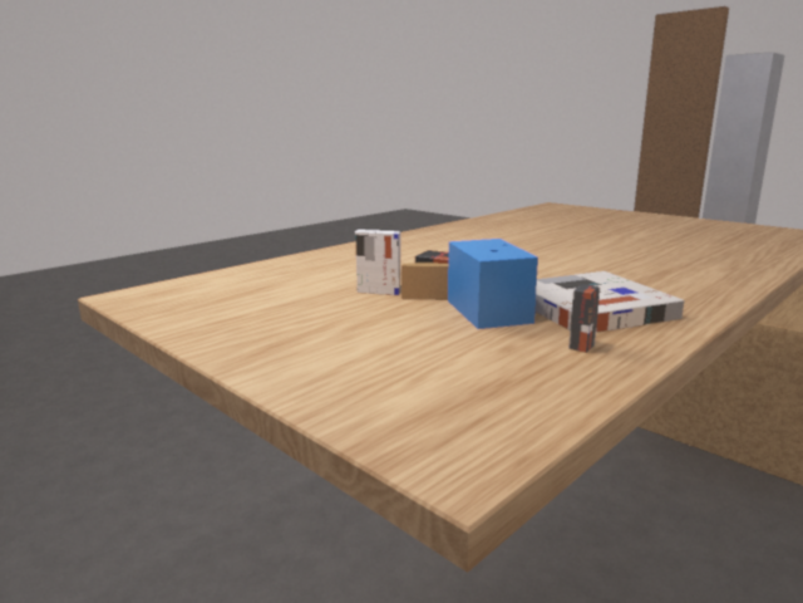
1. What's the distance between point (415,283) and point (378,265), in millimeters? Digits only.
53
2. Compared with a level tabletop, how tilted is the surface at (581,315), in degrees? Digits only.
90
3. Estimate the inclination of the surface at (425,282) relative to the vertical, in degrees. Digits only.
0
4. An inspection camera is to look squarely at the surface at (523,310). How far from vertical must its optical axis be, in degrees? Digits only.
90
